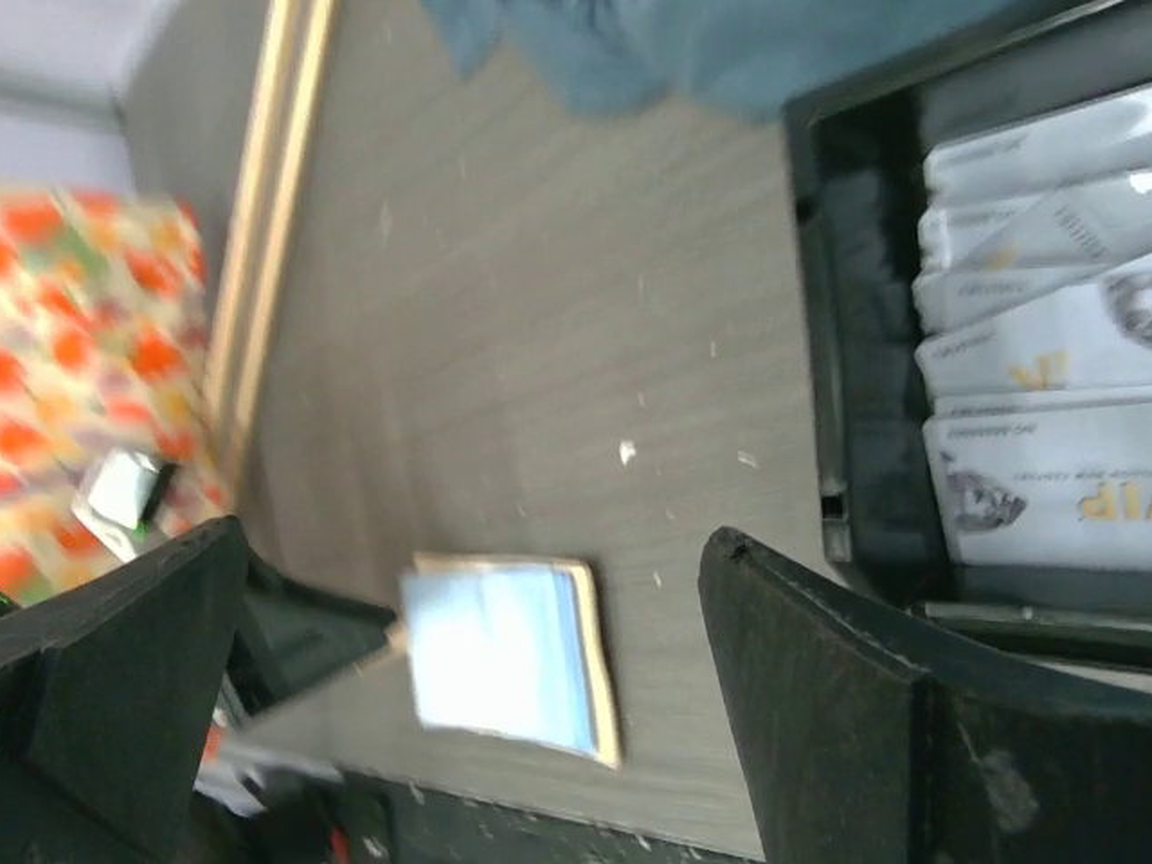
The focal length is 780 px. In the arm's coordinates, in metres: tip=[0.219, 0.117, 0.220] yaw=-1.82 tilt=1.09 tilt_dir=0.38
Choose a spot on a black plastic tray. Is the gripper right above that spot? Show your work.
Black plastic tray: pixel (1052, 54)
Where the gripper would land: (893, 460)
Error right in the picture: about 0.057 m
Error up in the picture: about 0.113 m
Picture right, in the arm's axes = (cos(yaw), sin(yaw)) = (cos(-1.82), sin(-1.82)) = (-0.247, -0.969)
Picture up, in the arm's axes = (-sin(yaw), cos(yaw)) = (0.969, -0.247)
Move = error right * picture right + error up * picture up = 0.057 * (-0.247, -0.969) + 0.113 * (0.969, -0.247) = (0.095, -0.083) m
Target = tip + move = (0.219, 0.117) + (0.095, -0.083) = (0.314, 0.034) m
Length of the move = sqrt(0.095^2 + (-0.083)^2) = 0.126 m
Lined up (within 0.02 m)? 0.126 >= 0.02, so no
